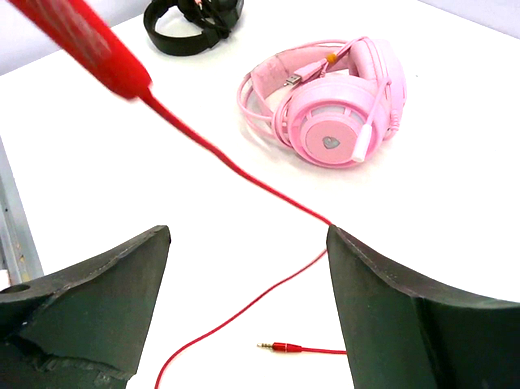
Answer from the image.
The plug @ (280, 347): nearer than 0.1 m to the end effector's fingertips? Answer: nope
